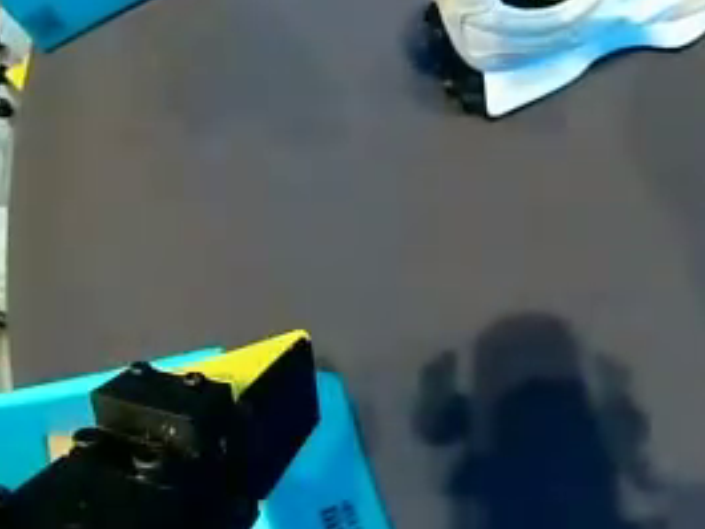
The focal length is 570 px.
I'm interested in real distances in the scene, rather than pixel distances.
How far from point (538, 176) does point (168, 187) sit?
0.295 metres

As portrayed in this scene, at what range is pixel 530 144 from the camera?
1.196 feet

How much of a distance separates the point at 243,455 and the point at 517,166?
1.054 feet

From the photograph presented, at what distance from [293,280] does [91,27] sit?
0.399 meters

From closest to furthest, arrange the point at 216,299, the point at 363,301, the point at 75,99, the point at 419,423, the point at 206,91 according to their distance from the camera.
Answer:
the point at 419,423 → the point at 363,301 → the point at 216,299 → the point at 206,91 → the point at 75,99

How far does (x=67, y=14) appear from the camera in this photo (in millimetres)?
523

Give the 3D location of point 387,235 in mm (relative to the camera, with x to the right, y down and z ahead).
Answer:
(24, -20, 382)

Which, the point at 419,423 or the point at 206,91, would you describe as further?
the point at 206,91

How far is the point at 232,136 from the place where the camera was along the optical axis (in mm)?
444

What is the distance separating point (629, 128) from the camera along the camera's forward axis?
1.128 ft

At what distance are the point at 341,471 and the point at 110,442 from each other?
0.255m

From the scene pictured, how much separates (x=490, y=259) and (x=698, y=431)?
0.572 feet

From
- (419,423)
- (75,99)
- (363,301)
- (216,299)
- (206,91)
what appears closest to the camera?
(419,423)

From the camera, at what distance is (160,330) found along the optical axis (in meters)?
0.422

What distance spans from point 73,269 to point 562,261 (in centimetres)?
40.7

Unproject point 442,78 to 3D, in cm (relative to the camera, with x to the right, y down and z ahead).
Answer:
(6.4, -13.5, 39.0)

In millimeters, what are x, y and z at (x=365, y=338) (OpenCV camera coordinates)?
(7, 49, 370)

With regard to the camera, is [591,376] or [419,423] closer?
[591,376]

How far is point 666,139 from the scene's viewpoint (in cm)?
33.3

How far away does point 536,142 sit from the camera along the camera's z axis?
0.363 m

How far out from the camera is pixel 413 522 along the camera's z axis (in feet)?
1.093

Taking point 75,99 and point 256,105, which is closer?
point 256,105

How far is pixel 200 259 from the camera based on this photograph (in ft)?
1.394
